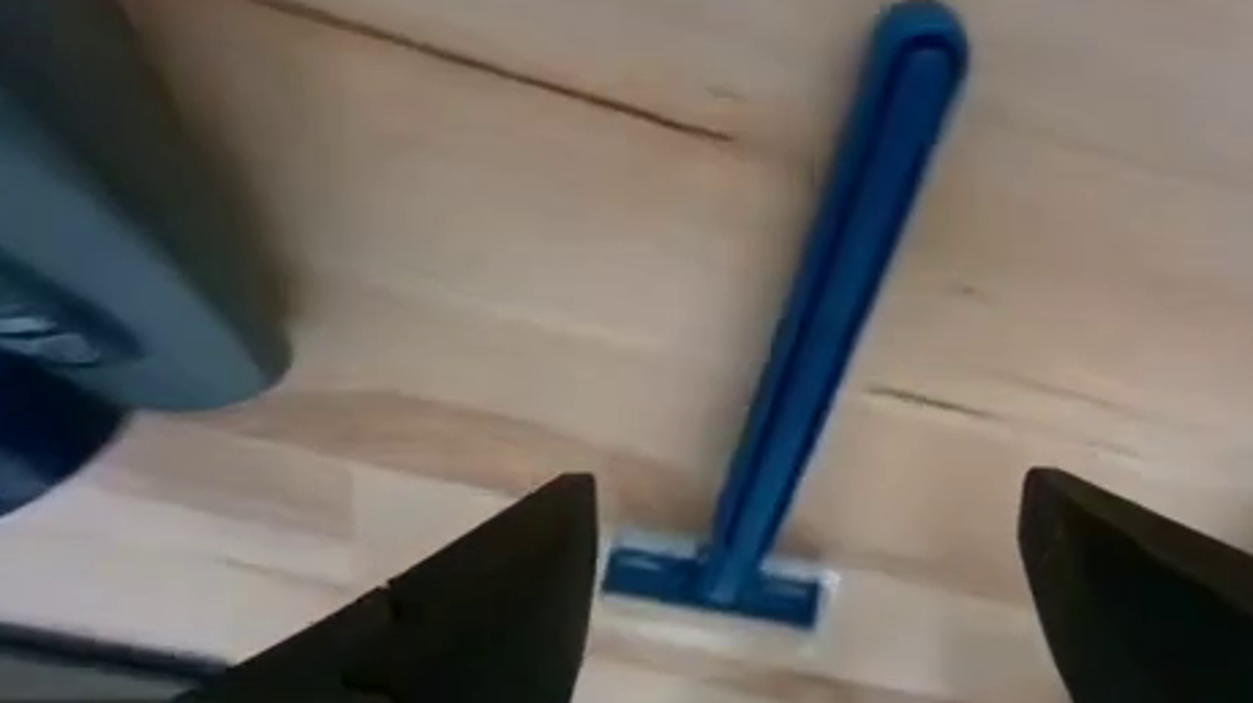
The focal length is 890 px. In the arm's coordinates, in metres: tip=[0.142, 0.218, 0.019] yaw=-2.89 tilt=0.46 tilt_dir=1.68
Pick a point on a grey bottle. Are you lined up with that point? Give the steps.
Grey bottle: pixel (42, 183)
Going straight down, the gripper lands at: (831, 385)
Gap right in the image ≈ -0.075 m
Gap up in the image ≈ 0.045 m
Image right, in the arm's axes = (cos(yaw), sin(yaw)) = (cos(-2.89), sin(-2.89)) = (-0.969, -0.249)
Image up, in the arm's axes = (-sin(yaw), cos(yaw)) = (0.249, -0.969)
Move = gap right × image right + gap up × image up = -0.075 × (-0.969, -0.249) + 0.045 × (0.249, -0.969) = (0.084, -0.025) m
Target = tip + move = (0.142, 0.218) + (0.084, -0.025) = (0.226, 0.193) m
Distance to move = √(0.084² + (-0.025)²) = 0.088 m
Lined up (within 0.02 m)? 0.088 ≥ 0.02, so no
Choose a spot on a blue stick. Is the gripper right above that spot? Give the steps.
Blue stick: pixel (815, 331)
Going straight down, the gripper lands at: (831, 385)
Gap right in the image ≈ -0.004 m
Gap up in the image ≈ 0.010 m
Image right, in the arm's axes = (cos(yaw), sin(yaw)) = (cos(-2.89), sin(-2.89)) = (-0.969, -0.249)
Image up, in the arm's axes = (-sin(yaw), cos(yaw)) = (0.249, -0.969)
Move = gap right × image right + gap up × image up = -0.004 × (-0.969, -0.249) + 0.010 × (0.249, -0.969) = (0.006, -0.009) m
Target = tip + move = (0.142, 0.218) + (0.006, -0.009) = (0.148, 0.209) m
Distance to move = √(0.006² + (-0.009)²) = 0.011 m
Lined up (within 0.02 m)? 0.011 < 0.02, so yes
